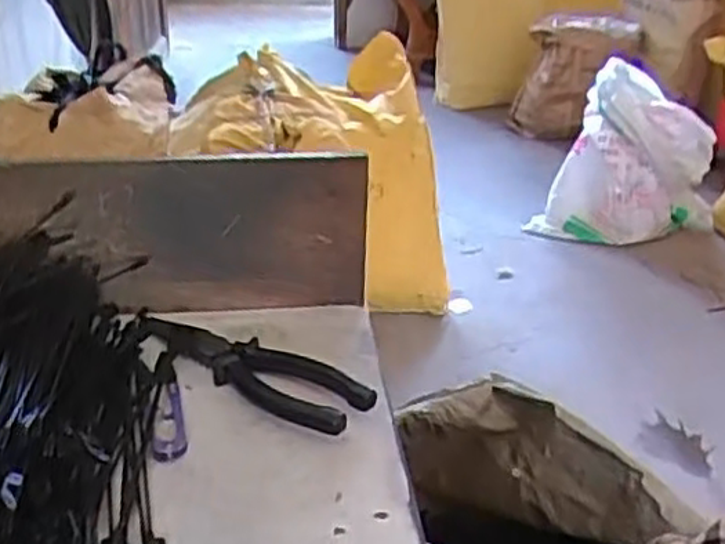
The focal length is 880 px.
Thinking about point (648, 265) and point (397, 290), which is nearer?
point (397, 290)

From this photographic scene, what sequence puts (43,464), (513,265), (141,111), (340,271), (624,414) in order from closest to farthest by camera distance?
(43,464) < (340,271) < (141,111) < (624,414) < (513,265)

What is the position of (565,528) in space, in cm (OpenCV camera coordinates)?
(19.7, 24.9, 85.5)

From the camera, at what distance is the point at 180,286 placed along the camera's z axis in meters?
0.616

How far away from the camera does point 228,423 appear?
517 mm

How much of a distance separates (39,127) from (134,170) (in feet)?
3.207

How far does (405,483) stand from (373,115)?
1.793 metres

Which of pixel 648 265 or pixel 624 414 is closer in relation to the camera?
pixel 624 414

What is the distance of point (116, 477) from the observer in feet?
1.529

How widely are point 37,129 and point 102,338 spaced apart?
100.8 centimetres

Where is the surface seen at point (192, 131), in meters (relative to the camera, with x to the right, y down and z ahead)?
(-0.416, -0.343, 2.160)

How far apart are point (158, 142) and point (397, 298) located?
0.762 m

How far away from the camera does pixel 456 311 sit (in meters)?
2.207

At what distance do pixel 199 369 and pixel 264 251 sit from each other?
0.099 m

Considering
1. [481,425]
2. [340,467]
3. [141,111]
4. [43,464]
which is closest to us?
[43,464]

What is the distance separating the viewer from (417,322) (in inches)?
83.57

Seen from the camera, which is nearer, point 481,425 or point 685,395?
point 481,425

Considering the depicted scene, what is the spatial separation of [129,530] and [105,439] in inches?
2.85

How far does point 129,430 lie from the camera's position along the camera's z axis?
50.2cm

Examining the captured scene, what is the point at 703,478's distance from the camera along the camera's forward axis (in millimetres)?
1619

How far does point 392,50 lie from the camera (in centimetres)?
242.9

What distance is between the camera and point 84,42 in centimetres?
230.7

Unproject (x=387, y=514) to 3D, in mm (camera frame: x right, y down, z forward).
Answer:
(13, 125, 453)
